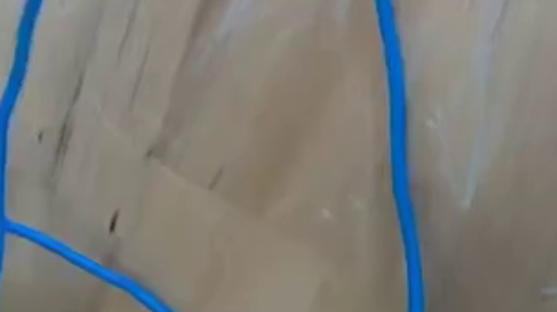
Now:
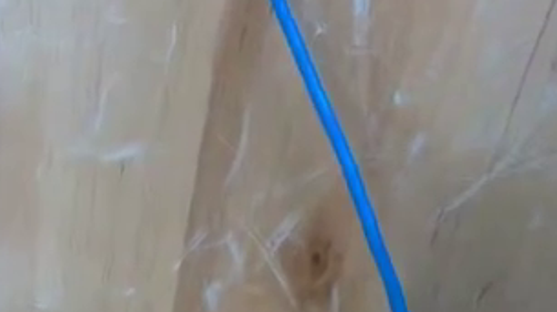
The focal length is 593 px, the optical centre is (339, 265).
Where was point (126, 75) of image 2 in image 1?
out of view
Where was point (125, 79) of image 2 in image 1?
out of view
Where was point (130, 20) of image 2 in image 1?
out of view
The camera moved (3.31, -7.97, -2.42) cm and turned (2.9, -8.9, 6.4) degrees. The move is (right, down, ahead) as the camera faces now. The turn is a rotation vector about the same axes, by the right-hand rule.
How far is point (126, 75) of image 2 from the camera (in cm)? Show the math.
In image 1: out of view, so can't triangulate
Depth by eye ≈ 12.7 cm
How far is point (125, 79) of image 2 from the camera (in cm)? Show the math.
In image 1: out of view, so can't triangulate
Depth by eye ≈ 12.8 cm
